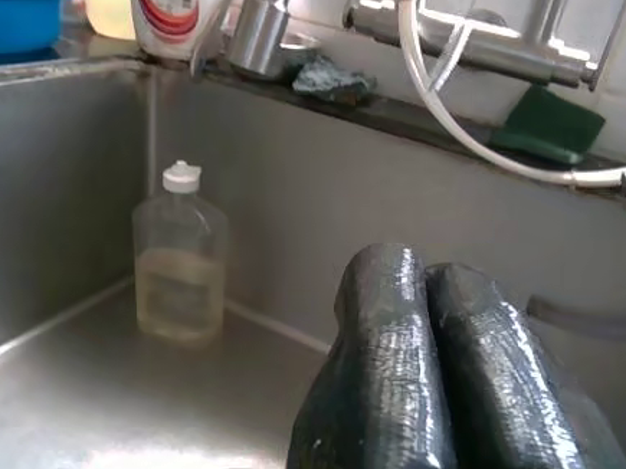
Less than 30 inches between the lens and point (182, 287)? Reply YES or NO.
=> YES
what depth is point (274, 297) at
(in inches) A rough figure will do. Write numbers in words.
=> twenty-two inches
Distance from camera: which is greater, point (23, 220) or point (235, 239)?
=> point (235, 239)
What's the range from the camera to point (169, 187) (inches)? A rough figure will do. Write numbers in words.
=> eighteen inches
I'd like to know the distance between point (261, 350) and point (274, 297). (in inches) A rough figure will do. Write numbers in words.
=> two inches
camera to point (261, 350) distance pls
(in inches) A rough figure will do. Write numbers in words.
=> twenty-one inches
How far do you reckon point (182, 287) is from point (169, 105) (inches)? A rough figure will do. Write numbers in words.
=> six inches
